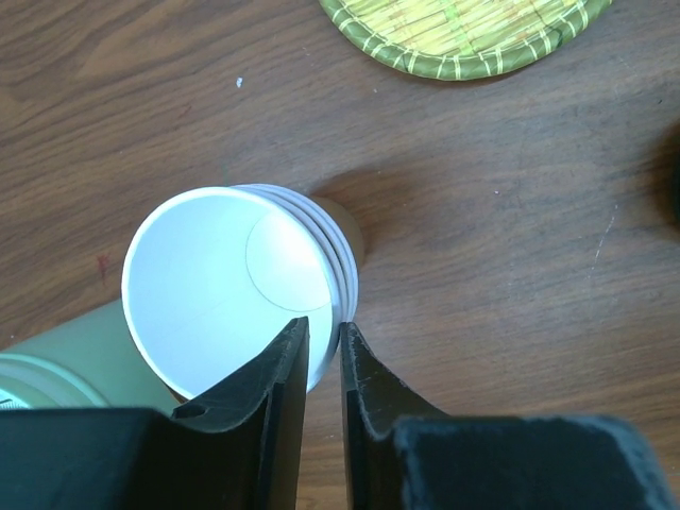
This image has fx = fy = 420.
| pixel (x=478, y=125) or pixel (x=68, y=151) farther away | Pixel (x=68, y=151) |
| distance from camera to pixel (x=123, y=248) | 31.0 cm |
| pixel (x=123, y=248) ↔ pixel (x=68, y=151) distance | 8.1 cm |
| pixel (x=289, y=96)–pixel (x=169, y=27) distance | 9.3 cm |
| pixel (x=169, y=27) range from camera | 26.5 cm |
| depth at pixel (x=627, y=97) | 22.1 cm |
